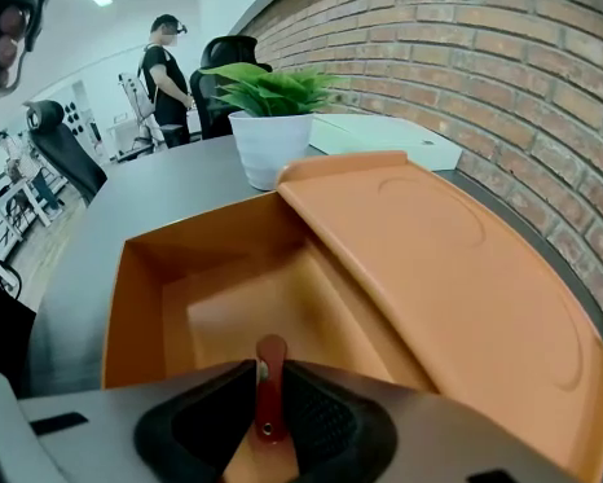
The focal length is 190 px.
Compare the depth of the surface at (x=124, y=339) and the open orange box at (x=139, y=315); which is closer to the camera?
the surface at (x=124, y=339)
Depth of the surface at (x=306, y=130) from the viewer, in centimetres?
roughly 23 centimetres
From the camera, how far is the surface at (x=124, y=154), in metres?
roughly 0.95 metres
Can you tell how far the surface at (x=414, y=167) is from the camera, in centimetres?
roughly 18 centimetres
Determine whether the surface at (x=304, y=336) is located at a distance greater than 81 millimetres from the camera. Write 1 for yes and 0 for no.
1
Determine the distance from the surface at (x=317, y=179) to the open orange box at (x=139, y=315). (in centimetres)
roughly 16 centimetres
